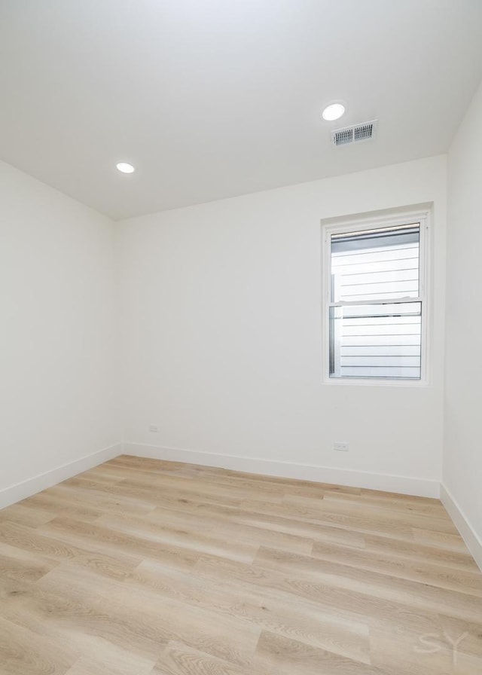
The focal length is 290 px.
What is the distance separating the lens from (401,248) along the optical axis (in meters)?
2.75

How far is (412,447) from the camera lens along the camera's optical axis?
2.54 metres

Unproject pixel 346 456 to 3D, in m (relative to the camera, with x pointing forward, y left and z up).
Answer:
(2.73, -0.98, -1.11)

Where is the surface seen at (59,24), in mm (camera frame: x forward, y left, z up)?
(1422, 879, 1519)

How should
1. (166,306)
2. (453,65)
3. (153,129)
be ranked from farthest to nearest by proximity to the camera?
1. (166,306)
2. (153,129)
3. (453,65)

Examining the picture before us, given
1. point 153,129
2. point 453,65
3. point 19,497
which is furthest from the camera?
point 19,497

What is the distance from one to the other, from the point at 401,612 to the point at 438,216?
8.87 feet

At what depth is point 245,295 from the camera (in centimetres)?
307

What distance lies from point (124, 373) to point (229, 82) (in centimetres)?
305

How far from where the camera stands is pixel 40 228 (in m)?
2.77

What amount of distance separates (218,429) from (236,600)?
175 centimetres

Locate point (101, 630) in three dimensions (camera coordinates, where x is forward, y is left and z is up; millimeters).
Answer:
(1334, 636, -1336)

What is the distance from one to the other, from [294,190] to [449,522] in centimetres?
306

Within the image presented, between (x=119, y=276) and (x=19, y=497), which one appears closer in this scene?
(x=19, y=497)

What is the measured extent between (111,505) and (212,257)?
8.26 feet

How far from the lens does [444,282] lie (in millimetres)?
2426

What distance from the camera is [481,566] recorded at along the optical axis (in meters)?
1.66

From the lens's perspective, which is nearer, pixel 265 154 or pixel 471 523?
pixel 471 523

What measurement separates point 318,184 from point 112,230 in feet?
8.17

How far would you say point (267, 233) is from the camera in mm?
2980

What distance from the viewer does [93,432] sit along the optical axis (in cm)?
330

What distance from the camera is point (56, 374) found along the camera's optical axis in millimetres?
2904

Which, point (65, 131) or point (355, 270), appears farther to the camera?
point (355, 270)
